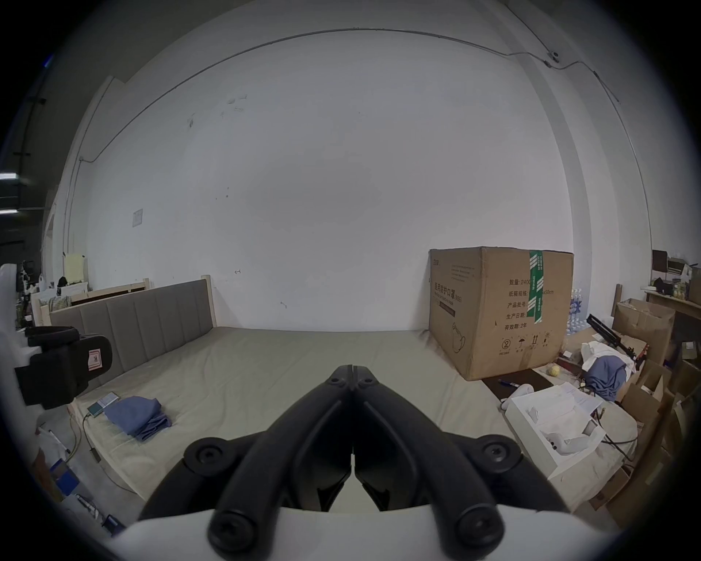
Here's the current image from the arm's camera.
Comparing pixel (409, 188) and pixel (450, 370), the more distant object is pixel (409, 188).
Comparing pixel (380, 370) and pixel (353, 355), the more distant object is pixel (353, 355).
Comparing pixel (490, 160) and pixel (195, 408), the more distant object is pixel (490, 160).
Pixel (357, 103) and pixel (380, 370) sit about 165.4 centimeters from each other.
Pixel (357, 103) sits 112.1 centimeters from the camera.
